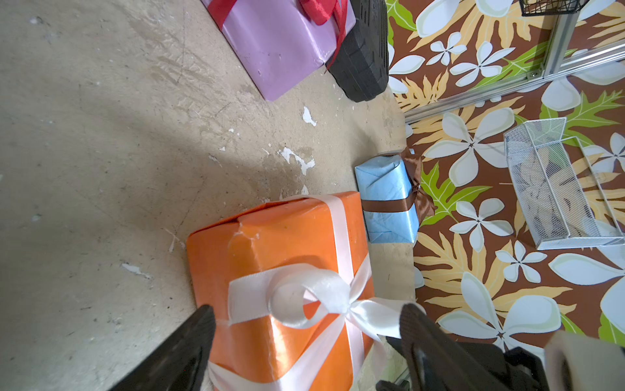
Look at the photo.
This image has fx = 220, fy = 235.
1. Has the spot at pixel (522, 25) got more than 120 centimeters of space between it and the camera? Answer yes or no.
No
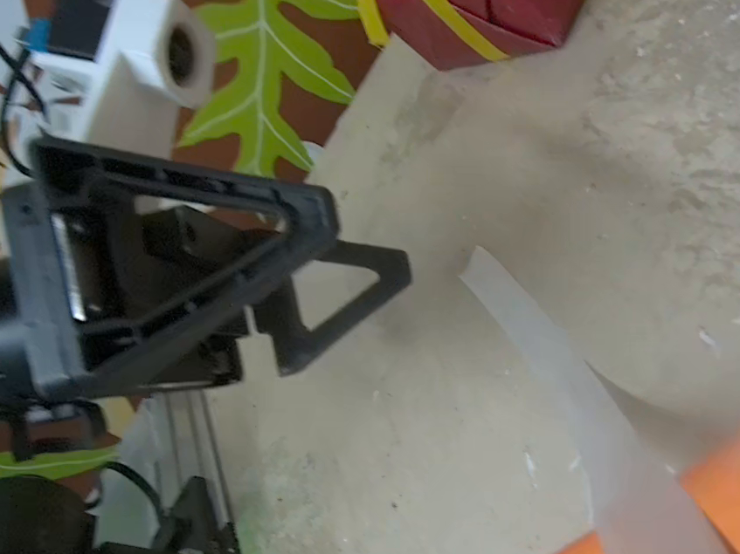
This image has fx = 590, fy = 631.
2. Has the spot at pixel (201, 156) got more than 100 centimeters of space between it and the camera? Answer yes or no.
No
